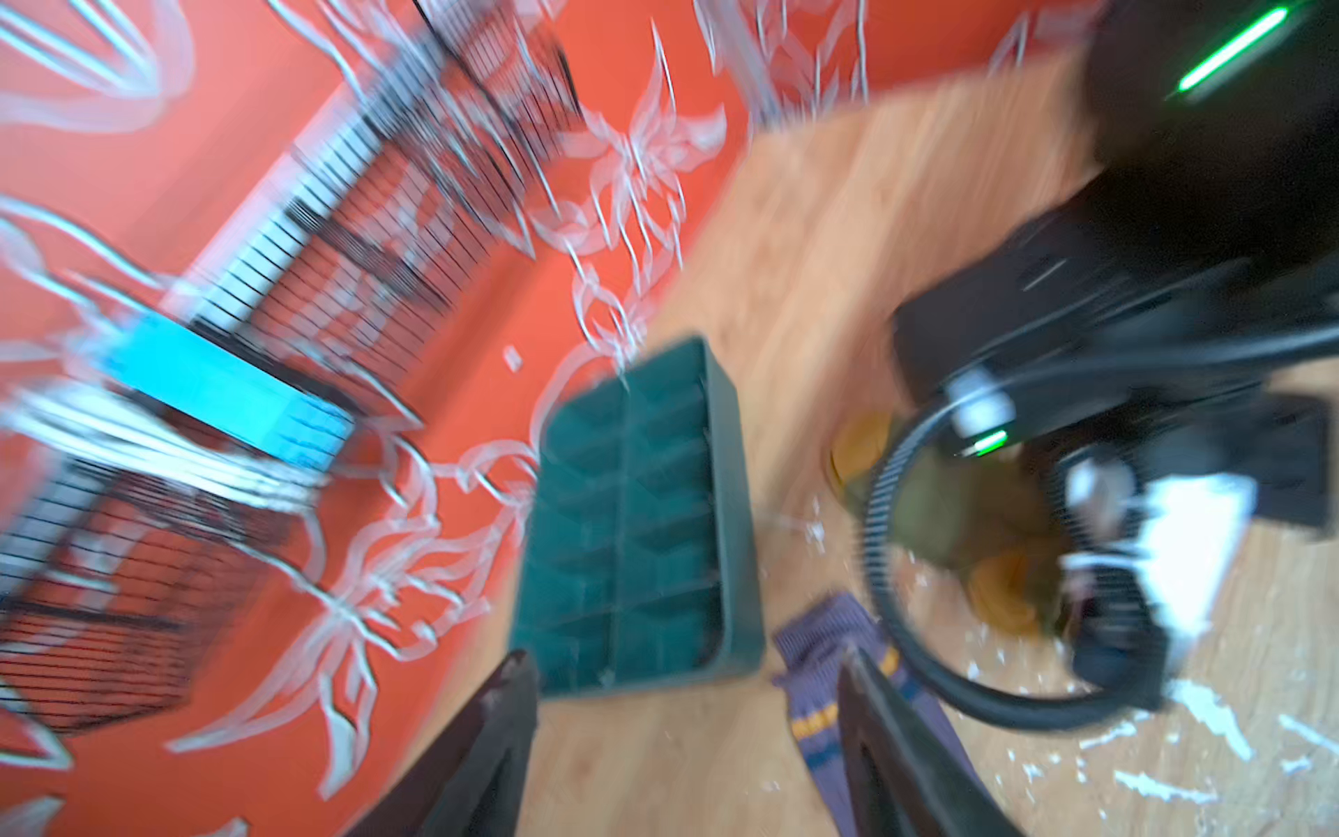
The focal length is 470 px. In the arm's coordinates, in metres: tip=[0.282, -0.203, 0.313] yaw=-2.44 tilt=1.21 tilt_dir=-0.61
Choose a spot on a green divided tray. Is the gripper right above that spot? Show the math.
Green divided tray: at (639, 612)
Going straight down, the gripper lands at: (951, 751)
Offset right in the image ≈ -0.213 m
Offset up in the image ≈ 0.103 m
Image right, in the arm's axes = (cos(yaw), sin(yaw)) = (cos(-2.44), sin(-2.44)) = (-0.764, -0.645)
Image up, in the arm's axes = (-sin(yaw), cos(yaw)) = (0.645, -0.764)
Move = offset right × image right + offset up × image up = -0.213 × (-0.764, -0.645) + 0.103 × (0.645, -0.764) = (0.229, 0.059) m
Goal = tip + move = (0.282, -0.203) + (0.229, 0.059) = (0.511, -0.144) m
Length of the move = √(0.229² + 0.059²) = 0.236 m
Lined up (within 0.02 m)? 0.236 ≥ 0.02, so no
